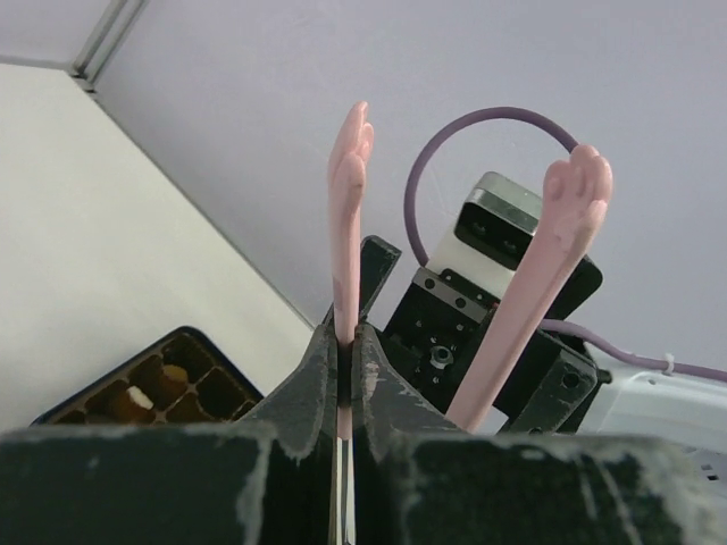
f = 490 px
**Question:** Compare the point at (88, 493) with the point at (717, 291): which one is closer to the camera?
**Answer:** the point at (88, 493)

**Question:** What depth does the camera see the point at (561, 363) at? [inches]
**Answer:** 9.7 in

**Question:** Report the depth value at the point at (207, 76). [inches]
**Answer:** 28.6 in

